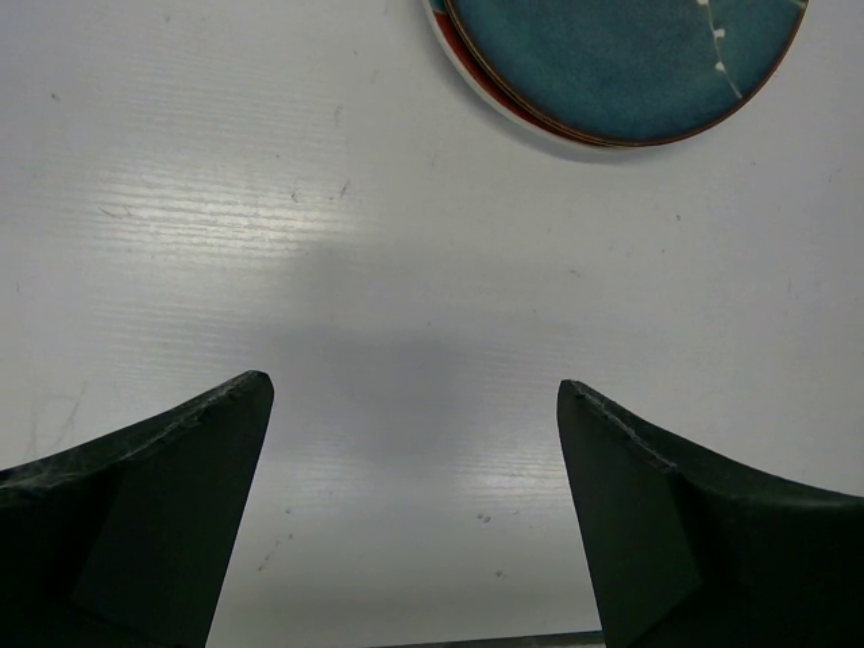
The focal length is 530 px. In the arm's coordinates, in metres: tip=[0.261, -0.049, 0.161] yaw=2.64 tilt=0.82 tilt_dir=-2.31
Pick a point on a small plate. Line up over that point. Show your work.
Small plate: pixel (618, 73)
Spot straight below the gripper: (358, 335)
Offset right in the picture: about 0.134 m
Offset up in the picture: about 0.140 m
Picture right, in the arm's axes = (cos(yaw), sin(yaw)) = (cos(2.64), sin(2.64)) = (-0.877, 0.481)
Picture up, in the arm's axes = (-sin(yaw), cos(yaw)) = (-0.481, -0.877)
Move = offset right * picture right + offset up * picture up = 0.134 * (-0.877, 0.481) + 0.140 * (-0.481, -0.877) = (-0.185, -0.058) m
New position = tip + move = (0.261, -0.049) + (-0.185, -0.058) = (0.076, -0.107) m
Length of the move = sqrt((-0.185)^2 + (-0.058)^2) = 0.194 m
Lined up to begin with (within 0.02 m)? 0.194 >= 0.02, so no
